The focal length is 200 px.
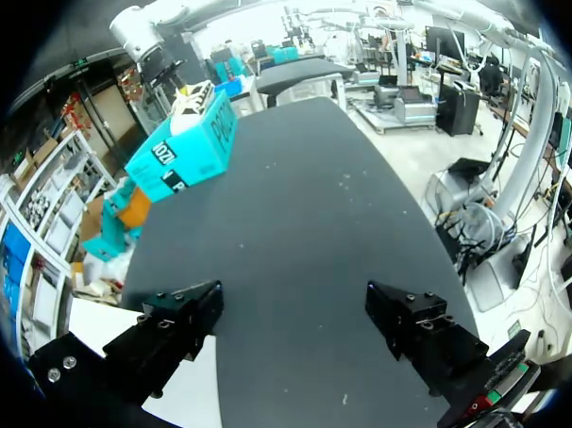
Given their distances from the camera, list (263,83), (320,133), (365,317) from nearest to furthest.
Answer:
(365,317) → (320,133) → (263,83)

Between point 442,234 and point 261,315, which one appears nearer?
point 261,315

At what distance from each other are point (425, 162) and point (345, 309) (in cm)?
164.2

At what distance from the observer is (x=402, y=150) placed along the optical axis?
1.490 metres

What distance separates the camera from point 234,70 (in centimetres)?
156.1

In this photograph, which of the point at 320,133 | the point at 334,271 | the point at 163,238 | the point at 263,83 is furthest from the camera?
the point at 263,83

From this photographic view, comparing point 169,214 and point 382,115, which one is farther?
point 382,115

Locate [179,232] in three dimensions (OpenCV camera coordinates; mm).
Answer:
(-247, 42, 417)

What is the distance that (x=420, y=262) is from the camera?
0.789 ft

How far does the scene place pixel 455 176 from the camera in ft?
2.601

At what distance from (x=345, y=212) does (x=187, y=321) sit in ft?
1.008

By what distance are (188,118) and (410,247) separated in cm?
56.1

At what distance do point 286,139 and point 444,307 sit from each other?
561 mm

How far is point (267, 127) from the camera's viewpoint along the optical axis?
0.638 meters

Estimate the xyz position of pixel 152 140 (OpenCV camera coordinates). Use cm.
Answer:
(-48.5, -26.4, 56.8)

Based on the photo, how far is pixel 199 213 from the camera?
0.438m

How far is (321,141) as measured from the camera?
496 mm

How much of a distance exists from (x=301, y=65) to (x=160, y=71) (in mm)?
1739

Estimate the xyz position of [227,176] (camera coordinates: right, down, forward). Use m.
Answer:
(-0.152, -0.097, 0.502)

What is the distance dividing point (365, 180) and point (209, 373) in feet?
1.411

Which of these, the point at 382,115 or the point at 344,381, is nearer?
the point at 344,381

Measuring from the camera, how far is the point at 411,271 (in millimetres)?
238

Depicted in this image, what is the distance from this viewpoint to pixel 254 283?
0.967ft
